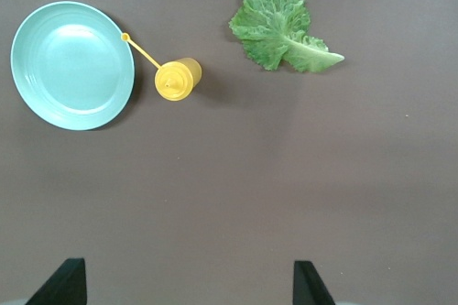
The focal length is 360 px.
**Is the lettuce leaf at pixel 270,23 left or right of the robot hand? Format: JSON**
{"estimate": "right"}

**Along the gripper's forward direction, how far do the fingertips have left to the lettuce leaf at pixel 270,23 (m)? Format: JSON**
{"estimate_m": 0.388}

